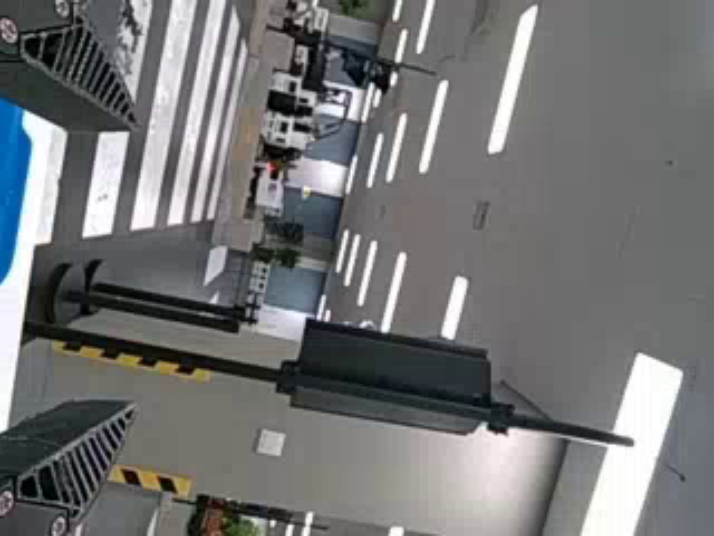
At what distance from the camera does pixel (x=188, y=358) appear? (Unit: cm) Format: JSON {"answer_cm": 158}
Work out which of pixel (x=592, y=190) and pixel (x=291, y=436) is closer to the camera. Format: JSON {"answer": "pixel (x=291, y=436)"}
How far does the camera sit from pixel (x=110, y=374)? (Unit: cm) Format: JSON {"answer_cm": 220}
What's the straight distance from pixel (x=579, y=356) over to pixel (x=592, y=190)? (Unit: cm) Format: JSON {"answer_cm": 94}
